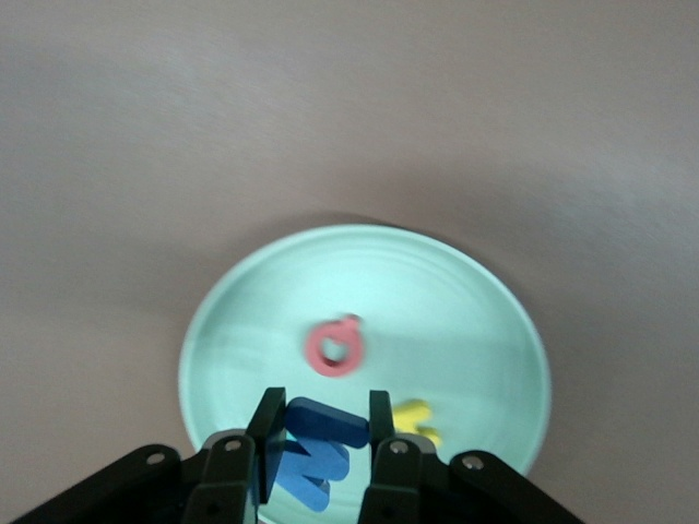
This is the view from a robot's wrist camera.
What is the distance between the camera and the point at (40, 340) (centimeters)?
About 25.9cm.

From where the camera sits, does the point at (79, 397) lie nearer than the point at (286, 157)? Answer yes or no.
No.

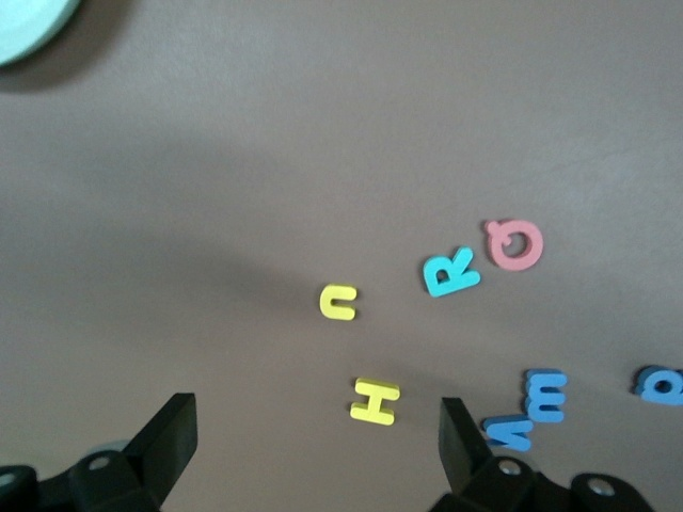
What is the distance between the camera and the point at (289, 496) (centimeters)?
About 32.6cm.

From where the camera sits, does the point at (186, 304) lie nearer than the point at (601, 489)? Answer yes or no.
No.

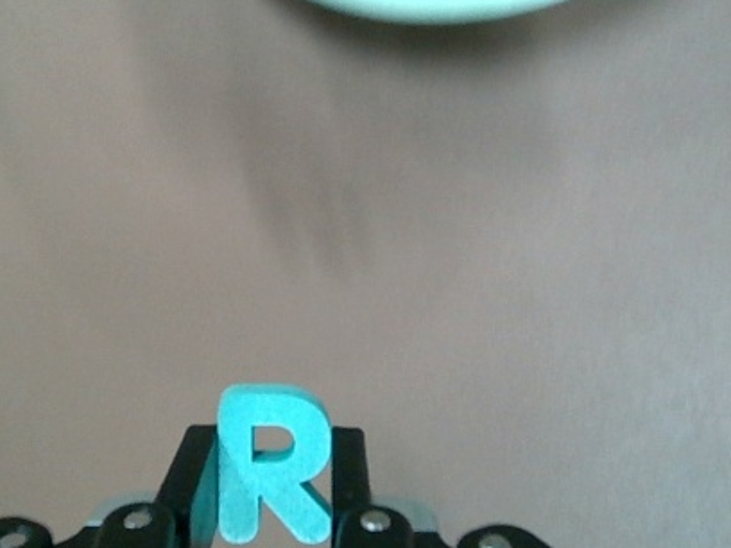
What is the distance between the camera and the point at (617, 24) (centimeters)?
About 20.7cm.

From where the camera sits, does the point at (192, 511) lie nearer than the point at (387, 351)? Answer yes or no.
Yes.

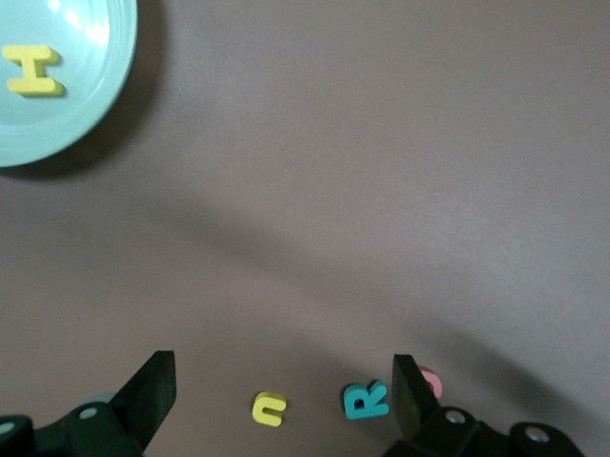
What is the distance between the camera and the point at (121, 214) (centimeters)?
About 27.2cm.

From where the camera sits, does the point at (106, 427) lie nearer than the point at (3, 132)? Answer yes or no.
Yes.

